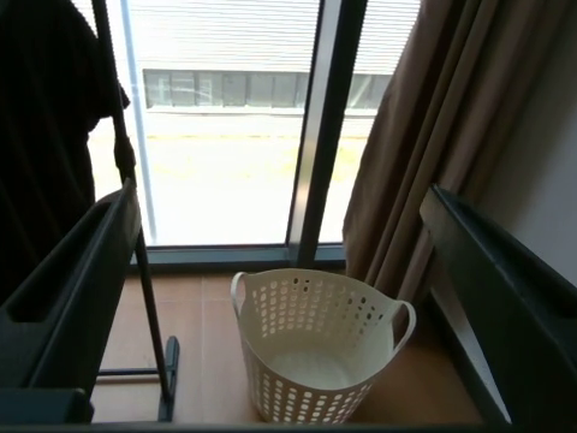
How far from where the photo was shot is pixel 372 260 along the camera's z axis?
1.46m

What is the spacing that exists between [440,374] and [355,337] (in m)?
0.34

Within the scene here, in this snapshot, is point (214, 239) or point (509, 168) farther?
point (214, 239)

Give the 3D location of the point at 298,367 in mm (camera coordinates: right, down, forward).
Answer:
(26, 455, 1177)

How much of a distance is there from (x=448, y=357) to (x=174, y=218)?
1.08 metres

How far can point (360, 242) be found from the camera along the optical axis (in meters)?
1.42

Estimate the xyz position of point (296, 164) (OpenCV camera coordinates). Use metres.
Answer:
(0.022, -0.189, 1.437)

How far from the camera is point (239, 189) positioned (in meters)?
1.50

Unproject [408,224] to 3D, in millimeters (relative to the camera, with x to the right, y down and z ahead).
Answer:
(368, 26, 1261)

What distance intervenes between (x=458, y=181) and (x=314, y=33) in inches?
23.45

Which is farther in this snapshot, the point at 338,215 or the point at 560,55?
the point at 338,215

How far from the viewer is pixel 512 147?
1.12 m

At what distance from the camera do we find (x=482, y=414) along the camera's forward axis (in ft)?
3.86

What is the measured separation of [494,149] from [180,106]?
37.45 inches

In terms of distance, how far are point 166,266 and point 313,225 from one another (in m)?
0.58

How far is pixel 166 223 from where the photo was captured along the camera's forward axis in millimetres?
1489

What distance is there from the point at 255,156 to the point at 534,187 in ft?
2.77

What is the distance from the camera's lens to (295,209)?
149.8 centimetres

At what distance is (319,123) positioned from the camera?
1158 mm

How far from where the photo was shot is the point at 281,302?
1194 mm
